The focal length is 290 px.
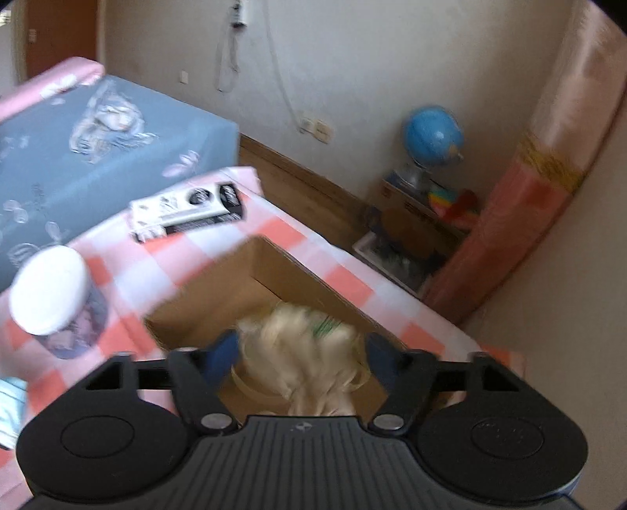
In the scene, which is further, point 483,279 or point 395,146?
point 395,146

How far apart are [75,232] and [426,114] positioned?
3.330 feet

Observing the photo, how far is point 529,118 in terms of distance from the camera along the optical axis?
635 millimetres

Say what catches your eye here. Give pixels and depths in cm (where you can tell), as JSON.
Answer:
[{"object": "bed", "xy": [98, 157], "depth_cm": 56.9}, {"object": "cream drawstring pouch", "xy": [306, 341]}, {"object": "open cardboard box", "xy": [235, 290], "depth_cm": 29.3}]

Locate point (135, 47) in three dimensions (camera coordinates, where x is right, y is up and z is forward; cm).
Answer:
(-143.6, 187.7, 161.2)

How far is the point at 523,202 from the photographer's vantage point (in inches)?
19.02

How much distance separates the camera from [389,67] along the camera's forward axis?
84.3 centimetres

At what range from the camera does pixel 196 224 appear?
0.355 m

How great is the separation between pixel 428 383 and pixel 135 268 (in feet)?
1.100

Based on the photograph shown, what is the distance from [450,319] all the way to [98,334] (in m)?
0.848

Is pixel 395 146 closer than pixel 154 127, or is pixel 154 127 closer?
pixel 154 127

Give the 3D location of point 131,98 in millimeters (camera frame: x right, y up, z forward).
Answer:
(-649, 638, 813)

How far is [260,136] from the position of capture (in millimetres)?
1425

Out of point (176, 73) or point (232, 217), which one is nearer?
point (232, 217)

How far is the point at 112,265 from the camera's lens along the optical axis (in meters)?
0.303

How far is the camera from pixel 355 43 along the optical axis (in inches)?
33.58

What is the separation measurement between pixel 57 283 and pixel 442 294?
0.837 meters

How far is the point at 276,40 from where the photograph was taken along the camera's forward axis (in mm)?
1019
